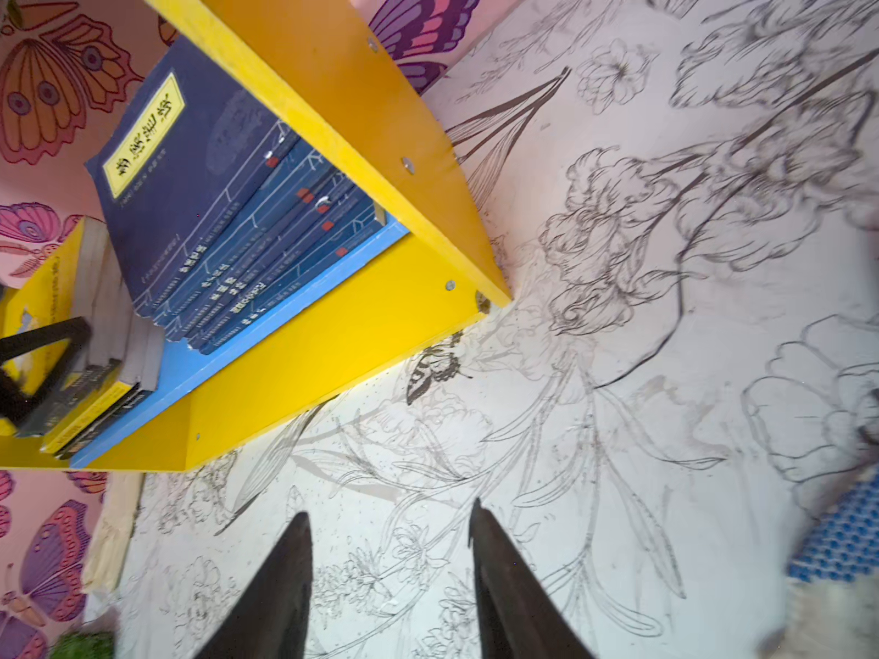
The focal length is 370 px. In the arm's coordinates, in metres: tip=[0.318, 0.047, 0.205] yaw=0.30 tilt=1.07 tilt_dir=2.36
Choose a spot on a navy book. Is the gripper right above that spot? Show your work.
Navy book: at (195, 147)
Going straight down, the gripper lands at: (588, 511)
Gap right in the picture ~ -0.130 m
Gap up in the picture ~ 0.193 m
Picture right, in the arm's axes = (cos(yaw), sin(yaw)) = (cos(0.30), sin(0.30)) = (0.955, 0.296)
Picture up, in the arm's axes = (-sin(yaw), cos(yaw)) = (-0.296, 0.955)
Move = gap right * picture right + gap up * picture up = -0.130 * (0.955, 0.296) + 0.193 * (-0.296, 0.955) = (-0.181, 0.146) m
Goal = tip + move = (0.318, 0.047) + (-0.181, 0.146) = (0.137, 0.193) m
Distance to move = sqrt((-0.181)**2 + 0.146**2) = 0.233 m
Lined up (within 0.02 m)? 0.233 >= 0.02, so no
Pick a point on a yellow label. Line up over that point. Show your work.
Yellow label: at (162, 111)
Going straight down, the gripper lands at: (588, 511)
Gap right in the picture ~ -0.160 m
Gap up in the picture ~ 0.232 m
Picture right, in the arm's axes = (cos(yaw), sin(yaw)) = (cos(0.30), sin(0.30)) = (0.955, 0.296)
Picture up, in the arm's axes = (-sin(yaw), cos(yaw)) = (-0.296, 0.955)
Move = gap right * picture right + gap up * picture up = -0.160 * (0.955, 0.296) + 0.232 * (-0.296, 0.955) = (-0.221, 0.174) m
Goal = tip + move = (0.318, 0.047) + (-0.221, 0.174) = (0.097, 0.221) m
Distance to move = sqrt((-0.221)**2 + 0.174**2) = 0.281 m
Lined up before moving (within 0.02 m)? 0.281 >= 0.02, so no
